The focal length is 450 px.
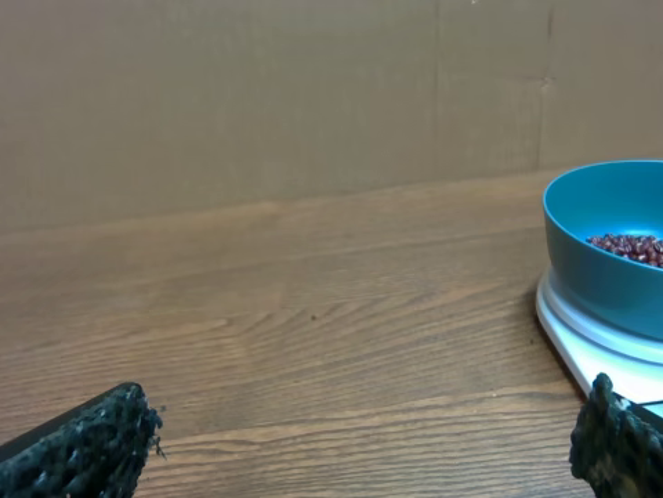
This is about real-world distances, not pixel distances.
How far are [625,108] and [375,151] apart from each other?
1.144 ft

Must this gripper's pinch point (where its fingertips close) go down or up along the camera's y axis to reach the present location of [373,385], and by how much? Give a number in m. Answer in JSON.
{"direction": "down", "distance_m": 0.062}

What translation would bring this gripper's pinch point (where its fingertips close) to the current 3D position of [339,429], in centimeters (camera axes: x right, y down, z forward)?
(-0.3, 8.2, 19.3)

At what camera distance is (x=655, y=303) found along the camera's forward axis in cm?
23.6

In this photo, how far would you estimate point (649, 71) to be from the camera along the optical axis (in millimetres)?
553

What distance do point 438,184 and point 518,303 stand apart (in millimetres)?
268

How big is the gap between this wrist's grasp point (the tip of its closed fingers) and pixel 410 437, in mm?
202

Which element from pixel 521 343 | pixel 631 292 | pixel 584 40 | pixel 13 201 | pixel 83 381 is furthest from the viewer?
pixel 13 201

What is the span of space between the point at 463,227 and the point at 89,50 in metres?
0.466

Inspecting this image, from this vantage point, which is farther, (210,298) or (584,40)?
(584,40)

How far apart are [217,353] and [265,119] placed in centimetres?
31.9

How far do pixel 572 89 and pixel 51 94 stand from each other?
2.109 feet

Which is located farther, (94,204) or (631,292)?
(94,204)

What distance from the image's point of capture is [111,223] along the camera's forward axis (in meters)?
0.620

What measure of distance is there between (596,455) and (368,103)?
0.528m

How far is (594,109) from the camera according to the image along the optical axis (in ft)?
1.890

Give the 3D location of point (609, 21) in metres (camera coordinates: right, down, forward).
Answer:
(0.345, -0.283, 0.524)

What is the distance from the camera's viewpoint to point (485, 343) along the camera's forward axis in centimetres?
33.4

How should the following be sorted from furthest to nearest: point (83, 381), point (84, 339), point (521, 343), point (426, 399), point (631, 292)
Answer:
1. point (84, 339)
2. point (83, 381)
3. point (521, 343)
4. point (426, 399)
5. point (631, 292)

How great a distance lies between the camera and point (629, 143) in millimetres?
600

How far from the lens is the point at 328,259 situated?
469 millimetres

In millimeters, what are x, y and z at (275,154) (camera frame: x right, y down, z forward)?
(-71, -123, 593)

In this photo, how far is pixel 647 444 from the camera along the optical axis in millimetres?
71

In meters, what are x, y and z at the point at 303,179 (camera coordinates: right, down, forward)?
(-0.037, -0.094, 0.611)

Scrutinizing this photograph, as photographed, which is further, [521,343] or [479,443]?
[521,343]

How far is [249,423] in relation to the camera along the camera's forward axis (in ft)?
0.991

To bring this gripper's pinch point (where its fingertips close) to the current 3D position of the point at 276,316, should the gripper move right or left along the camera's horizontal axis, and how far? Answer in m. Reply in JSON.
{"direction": "left", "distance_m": 0.055}
